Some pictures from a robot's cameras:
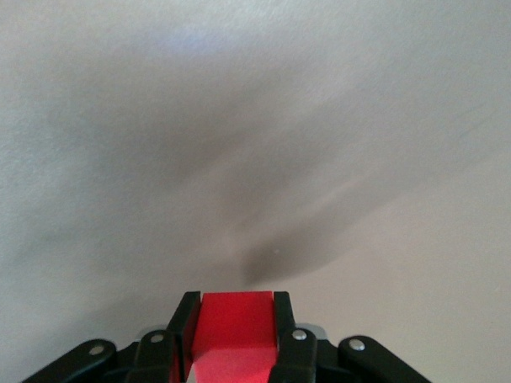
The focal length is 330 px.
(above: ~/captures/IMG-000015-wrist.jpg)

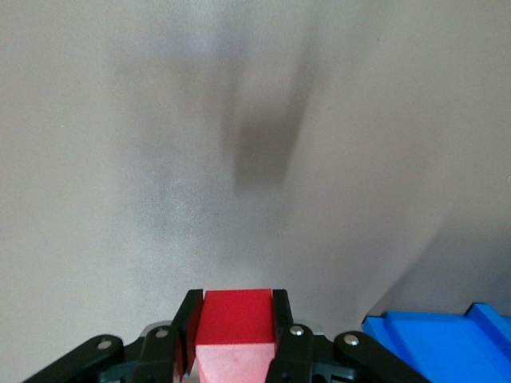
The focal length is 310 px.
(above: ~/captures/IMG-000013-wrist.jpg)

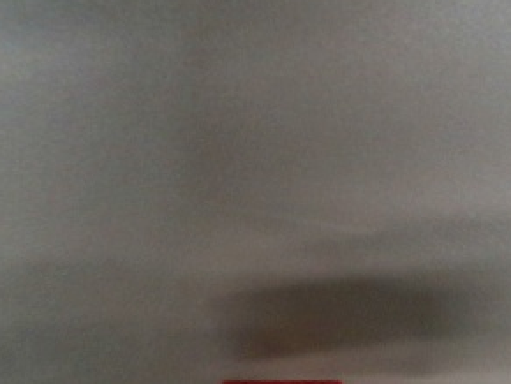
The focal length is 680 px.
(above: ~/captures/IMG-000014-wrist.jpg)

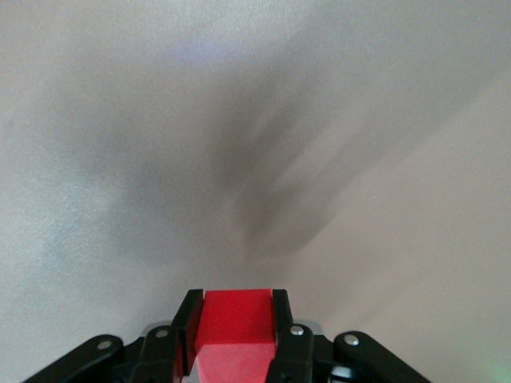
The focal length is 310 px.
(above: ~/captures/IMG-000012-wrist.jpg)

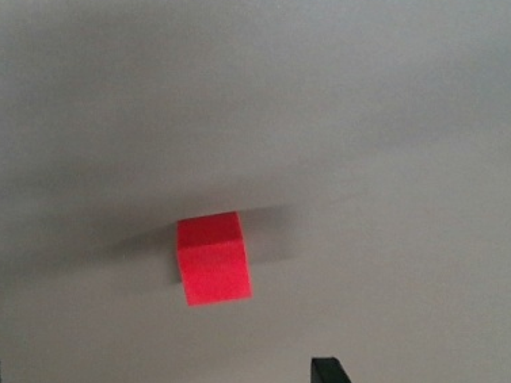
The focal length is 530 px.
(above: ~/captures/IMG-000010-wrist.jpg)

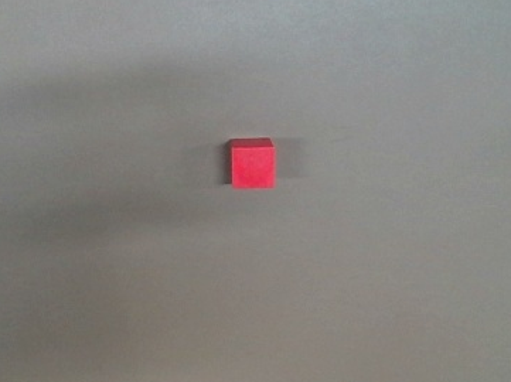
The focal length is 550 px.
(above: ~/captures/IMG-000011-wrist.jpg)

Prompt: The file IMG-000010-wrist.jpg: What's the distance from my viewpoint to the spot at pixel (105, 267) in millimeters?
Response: 305 millimetres

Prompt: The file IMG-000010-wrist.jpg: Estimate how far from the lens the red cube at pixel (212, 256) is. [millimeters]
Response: 274 millimetres

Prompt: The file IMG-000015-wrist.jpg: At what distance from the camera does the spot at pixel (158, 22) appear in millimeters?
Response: 138 millimetres

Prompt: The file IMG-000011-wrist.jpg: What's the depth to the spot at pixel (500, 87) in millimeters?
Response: 485 millimetres

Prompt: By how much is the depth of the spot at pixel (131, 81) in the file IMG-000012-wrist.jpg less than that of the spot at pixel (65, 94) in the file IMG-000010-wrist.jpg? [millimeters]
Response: 109 millimetres

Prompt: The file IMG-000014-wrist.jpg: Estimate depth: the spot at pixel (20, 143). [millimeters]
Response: 174 millimetres

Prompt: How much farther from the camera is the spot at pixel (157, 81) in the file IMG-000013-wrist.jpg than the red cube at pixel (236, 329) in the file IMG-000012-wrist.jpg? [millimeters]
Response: 49 millimetres

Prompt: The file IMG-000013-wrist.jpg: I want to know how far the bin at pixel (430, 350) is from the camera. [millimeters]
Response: 275 millimetres

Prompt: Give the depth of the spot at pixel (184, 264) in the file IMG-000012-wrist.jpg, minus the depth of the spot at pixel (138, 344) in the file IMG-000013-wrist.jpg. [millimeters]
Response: 88 millimetres

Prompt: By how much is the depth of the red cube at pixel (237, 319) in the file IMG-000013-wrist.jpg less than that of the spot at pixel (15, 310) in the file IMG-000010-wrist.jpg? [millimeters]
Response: 164 millimetres

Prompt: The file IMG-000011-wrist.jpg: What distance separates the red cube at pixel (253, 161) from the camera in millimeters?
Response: 456 millimetres

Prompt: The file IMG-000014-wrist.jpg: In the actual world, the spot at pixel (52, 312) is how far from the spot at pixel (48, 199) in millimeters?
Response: 34 millimetres

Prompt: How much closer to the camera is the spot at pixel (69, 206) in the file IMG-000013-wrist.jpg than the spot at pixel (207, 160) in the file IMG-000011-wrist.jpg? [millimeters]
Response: 266 millimetres

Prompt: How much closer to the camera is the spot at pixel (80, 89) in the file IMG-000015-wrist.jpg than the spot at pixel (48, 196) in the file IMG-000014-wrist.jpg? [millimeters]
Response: 34 millimetres

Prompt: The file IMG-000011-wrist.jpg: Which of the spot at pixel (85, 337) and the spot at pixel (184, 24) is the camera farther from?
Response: the spot at pixel (85, 337)

